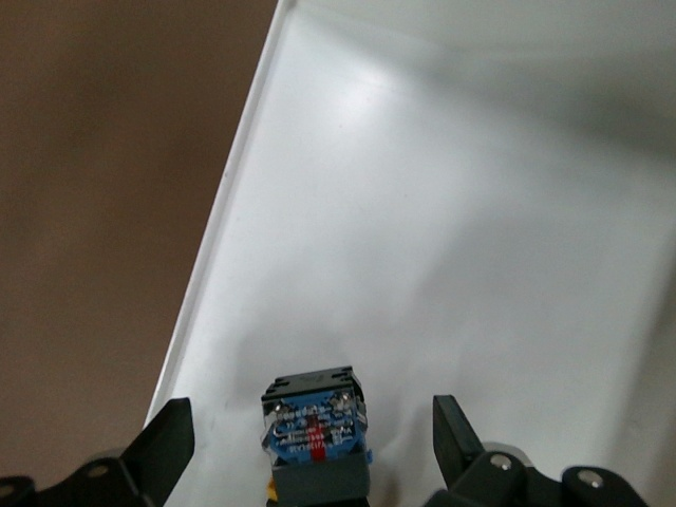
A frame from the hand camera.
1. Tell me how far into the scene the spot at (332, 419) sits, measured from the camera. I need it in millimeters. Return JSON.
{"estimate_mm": 148}
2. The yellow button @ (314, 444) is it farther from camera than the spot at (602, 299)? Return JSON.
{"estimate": false}
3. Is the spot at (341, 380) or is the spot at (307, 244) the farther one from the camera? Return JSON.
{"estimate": "spot at (307, 244)"}
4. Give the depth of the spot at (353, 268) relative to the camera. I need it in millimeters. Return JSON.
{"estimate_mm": 194}
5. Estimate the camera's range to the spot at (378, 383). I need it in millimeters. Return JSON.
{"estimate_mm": 194}
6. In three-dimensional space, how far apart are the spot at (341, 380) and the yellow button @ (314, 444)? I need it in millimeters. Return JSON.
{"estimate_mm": 26}
